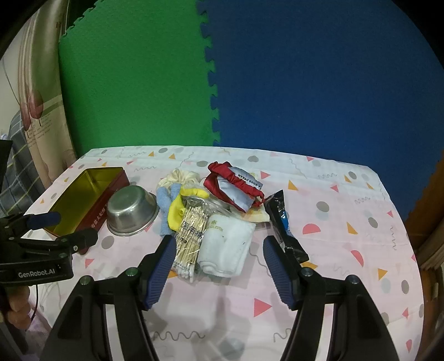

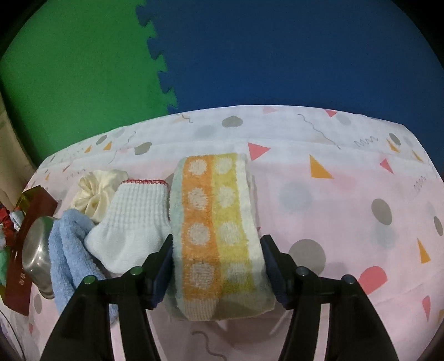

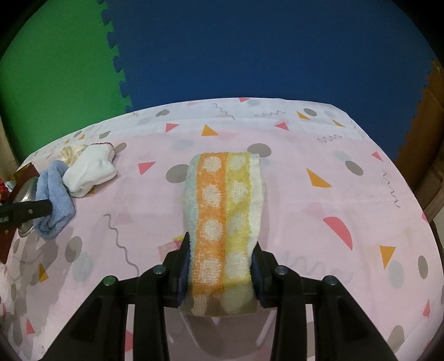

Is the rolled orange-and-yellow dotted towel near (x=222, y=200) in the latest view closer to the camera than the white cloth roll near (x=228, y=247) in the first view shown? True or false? true
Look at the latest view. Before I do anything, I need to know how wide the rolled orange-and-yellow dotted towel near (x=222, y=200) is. about 1.6 inches
